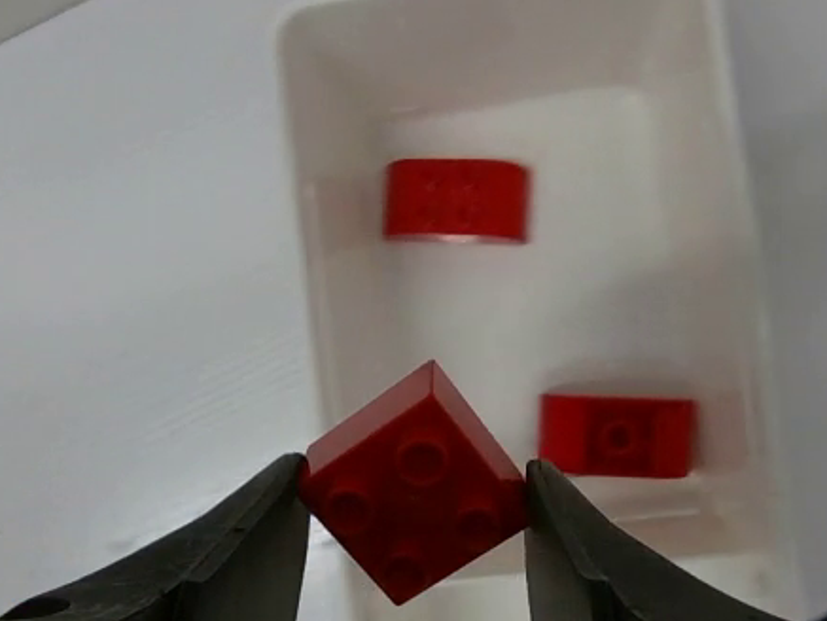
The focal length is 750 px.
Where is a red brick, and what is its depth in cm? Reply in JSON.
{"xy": [417, 481], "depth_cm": 12.9}
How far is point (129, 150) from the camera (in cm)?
34.5
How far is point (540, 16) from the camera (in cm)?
25.8
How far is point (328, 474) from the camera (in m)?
0.132
